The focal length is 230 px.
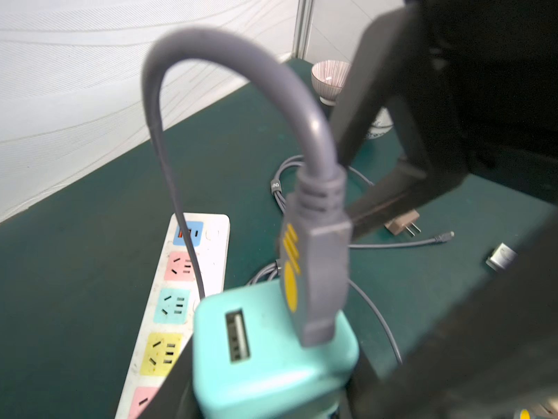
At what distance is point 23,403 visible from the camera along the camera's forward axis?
20.9 cm

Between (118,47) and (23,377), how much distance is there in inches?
16.04

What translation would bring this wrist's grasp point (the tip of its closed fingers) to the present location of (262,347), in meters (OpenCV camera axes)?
(0.005, -0.015, -0.036)

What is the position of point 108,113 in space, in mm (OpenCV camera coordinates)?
(-288, -151, 363)

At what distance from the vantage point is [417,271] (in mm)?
338

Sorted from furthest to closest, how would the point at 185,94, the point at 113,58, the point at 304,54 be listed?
the point at 304,54 > the point at 185,94 > the point at 113,58

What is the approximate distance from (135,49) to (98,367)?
1.360ft

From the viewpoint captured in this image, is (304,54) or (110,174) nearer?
(110,174)

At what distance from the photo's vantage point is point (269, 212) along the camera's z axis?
36.4cm

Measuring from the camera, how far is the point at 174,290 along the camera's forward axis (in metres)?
0.26

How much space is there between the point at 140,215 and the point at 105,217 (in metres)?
0.05

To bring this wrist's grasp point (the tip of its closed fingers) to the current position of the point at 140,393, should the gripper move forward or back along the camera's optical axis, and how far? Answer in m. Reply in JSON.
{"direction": "forward", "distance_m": 0.109}

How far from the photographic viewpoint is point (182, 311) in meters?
0.25

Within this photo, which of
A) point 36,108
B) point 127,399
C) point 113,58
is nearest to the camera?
point 127,399

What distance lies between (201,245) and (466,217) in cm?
40.9

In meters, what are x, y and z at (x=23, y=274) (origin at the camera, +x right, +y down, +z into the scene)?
(-0.325, 0.077, 0.270)

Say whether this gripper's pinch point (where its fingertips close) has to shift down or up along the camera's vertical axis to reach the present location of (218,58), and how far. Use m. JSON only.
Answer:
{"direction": "up", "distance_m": 0.075}

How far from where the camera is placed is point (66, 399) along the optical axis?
0.21 metres

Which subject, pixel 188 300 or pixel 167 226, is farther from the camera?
pixel 167 226

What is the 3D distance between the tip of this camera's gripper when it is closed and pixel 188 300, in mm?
187

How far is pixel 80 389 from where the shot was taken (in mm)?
221

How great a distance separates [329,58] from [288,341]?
76.2 centimetres

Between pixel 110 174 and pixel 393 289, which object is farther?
pixel 110 174

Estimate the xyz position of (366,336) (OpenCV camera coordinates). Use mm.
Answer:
(99, 136, 285)

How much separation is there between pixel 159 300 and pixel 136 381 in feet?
0.22

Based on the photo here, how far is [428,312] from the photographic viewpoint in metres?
0.31

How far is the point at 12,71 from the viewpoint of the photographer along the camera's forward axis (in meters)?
0.25
